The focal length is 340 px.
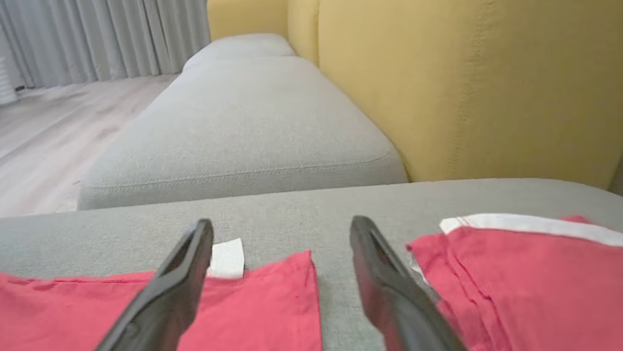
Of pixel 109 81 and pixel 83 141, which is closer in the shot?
pixel 83 141

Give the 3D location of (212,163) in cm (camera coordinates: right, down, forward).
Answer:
(-15.9, -1.9, 53.5)

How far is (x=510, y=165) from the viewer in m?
0.525

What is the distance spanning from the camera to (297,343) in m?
0.191

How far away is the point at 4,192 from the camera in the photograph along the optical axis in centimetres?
121.2

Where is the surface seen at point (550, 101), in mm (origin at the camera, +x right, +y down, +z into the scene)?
(317, -98, 488)

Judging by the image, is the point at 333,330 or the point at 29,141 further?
the point at 29,141

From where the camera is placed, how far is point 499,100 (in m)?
0.485

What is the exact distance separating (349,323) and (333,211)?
144 mm

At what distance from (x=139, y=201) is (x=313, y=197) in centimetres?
29.6

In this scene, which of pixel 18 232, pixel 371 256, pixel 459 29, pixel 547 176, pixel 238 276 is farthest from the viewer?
pixel 547 176

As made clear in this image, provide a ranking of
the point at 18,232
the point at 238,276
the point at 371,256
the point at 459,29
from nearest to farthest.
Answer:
the point at 371,256
the point at 238,276
the point at 18,232
the point at 459,29

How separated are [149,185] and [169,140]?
11.4 centimetres

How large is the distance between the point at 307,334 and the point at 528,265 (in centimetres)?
13.9

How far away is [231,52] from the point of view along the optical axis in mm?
1801

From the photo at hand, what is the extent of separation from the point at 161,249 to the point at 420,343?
26.1cm

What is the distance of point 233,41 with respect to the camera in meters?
2.253

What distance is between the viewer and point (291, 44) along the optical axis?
216.3 cm

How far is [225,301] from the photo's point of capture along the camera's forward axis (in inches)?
8.55

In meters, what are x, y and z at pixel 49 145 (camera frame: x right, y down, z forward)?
(-1.374, -0.161, 1.655)

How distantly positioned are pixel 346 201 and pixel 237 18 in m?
2.707

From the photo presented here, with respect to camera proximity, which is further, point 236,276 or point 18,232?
point 18,232

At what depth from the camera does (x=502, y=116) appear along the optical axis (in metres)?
0.494
